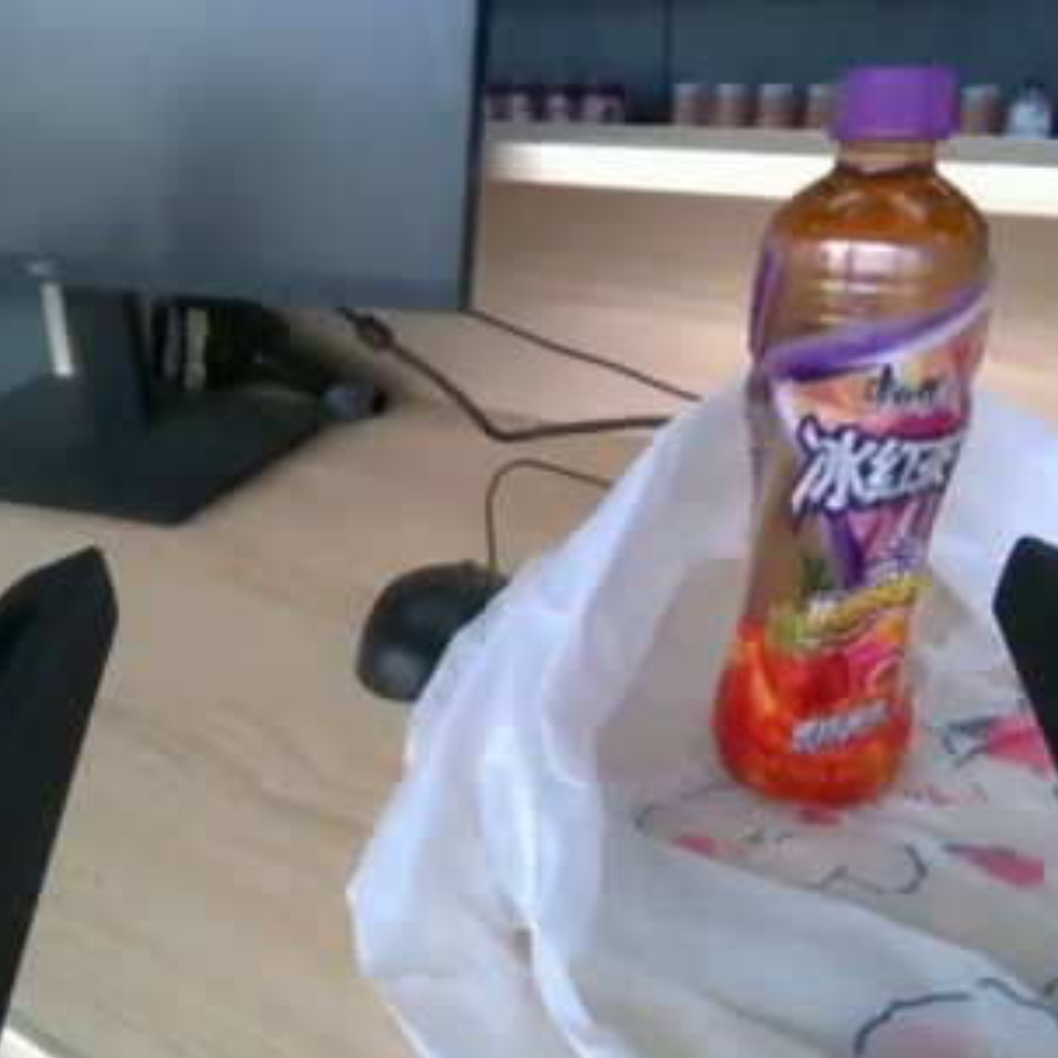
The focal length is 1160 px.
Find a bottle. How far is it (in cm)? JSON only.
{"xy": [871, 309], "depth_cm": 30.5}
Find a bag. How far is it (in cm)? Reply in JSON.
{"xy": [745, 996], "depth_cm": 29.7}
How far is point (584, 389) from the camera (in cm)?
70.5
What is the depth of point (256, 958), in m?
0.332
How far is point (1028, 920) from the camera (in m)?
0.332
